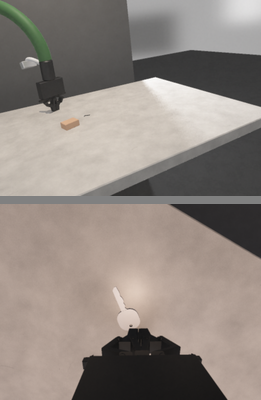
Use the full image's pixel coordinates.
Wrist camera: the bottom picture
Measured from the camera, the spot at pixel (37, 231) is 13.9cm away.
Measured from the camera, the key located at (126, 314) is 16.0cm away.
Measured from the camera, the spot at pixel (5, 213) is 13.4cm away.
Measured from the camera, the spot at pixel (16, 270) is 15.0cm away.
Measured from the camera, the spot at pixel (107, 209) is 13.3cm away.
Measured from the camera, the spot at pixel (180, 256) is 14.5cm away.
